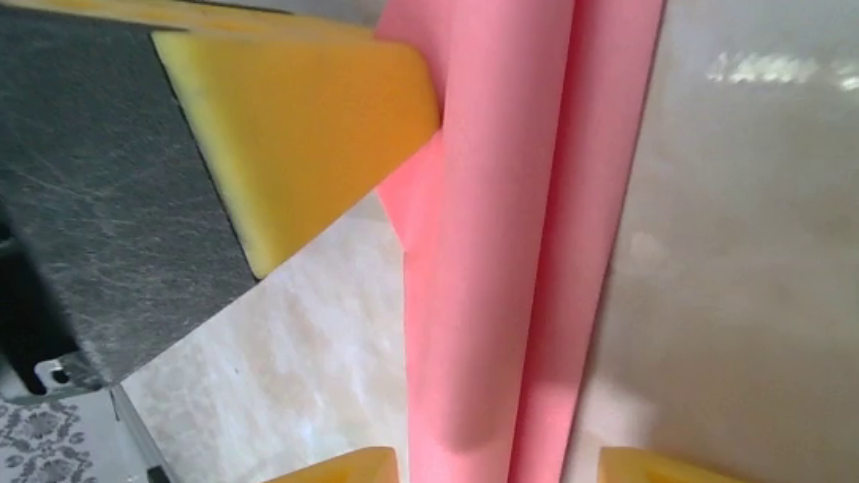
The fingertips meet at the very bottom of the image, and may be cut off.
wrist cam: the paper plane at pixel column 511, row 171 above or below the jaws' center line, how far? 4.4cm up
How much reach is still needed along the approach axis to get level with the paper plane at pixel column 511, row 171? 1.1cm
